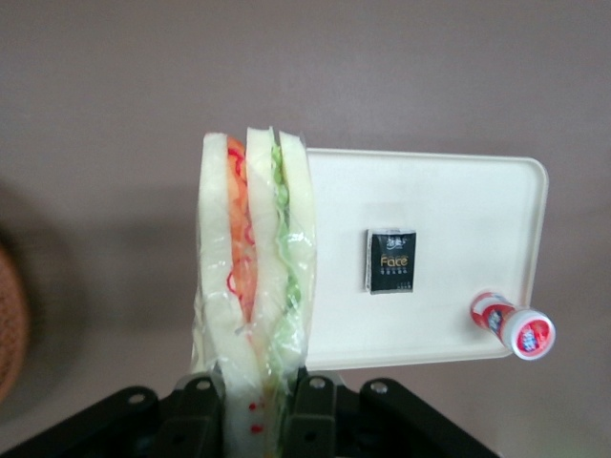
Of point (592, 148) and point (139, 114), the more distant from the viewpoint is point (592, 148).
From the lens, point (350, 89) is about 41 cm away.
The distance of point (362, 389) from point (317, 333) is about 36 cm.
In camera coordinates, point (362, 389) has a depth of 11 cm.
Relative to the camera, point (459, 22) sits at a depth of 42 cm.
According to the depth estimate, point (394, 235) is 42 cm from the camera.
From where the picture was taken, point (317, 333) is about 46 cm away.
